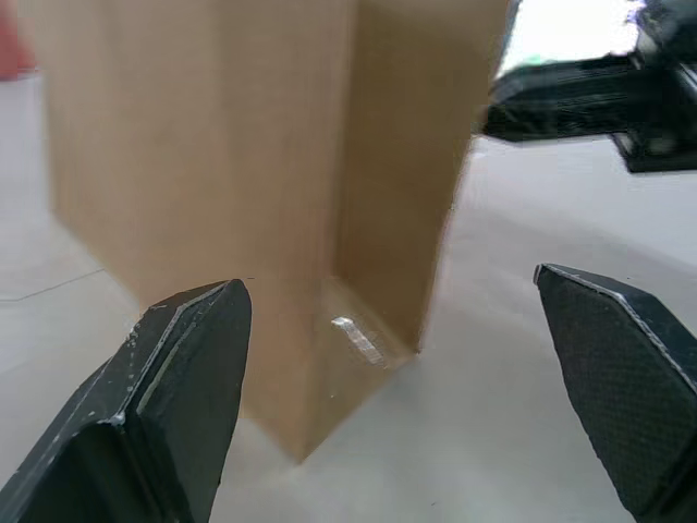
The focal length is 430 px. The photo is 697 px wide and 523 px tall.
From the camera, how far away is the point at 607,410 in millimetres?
74

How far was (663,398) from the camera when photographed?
61 mm

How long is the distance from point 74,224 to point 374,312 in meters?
0.167

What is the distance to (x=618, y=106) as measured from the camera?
0.528 ft

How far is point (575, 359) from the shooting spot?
86mm

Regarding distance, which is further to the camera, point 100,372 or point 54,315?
point 54,315

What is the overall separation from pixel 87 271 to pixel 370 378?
0.149 metres

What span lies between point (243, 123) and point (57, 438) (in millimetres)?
81

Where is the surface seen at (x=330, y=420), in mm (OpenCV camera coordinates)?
(-7, 60, 163)

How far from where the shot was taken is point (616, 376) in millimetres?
72

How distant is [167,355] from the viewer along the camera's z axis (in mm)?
63

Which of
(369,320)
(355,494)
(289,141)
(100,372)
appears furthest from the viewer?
(369,320)

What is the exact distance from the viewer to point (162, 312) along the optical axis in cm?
7.3

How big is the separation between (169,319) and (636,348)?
74mm

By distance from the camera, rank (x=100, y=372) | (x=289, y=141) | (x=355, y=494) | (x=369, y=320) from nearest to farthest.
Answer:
(x=100, y=372), (x=289, y=141), (x=355, y=494), (x=369, y=320)

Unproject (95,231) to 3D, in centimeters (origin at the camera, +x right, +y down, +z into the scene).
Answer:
(-12.6, -1.6, 21.4)

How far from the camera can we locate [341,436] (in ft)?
0.518

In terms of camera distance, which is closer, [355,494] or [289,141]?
[289,141]

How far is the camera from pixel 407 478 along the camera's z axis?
0.481 feet

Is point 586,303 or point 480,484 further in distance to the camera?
point 480,484

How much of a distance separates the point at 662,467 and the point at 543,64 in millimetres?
158

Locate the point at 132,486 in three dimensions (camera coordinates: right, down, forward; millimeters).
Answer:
(-29, 30, 57)

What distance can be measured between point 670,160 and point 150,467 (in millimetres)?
196
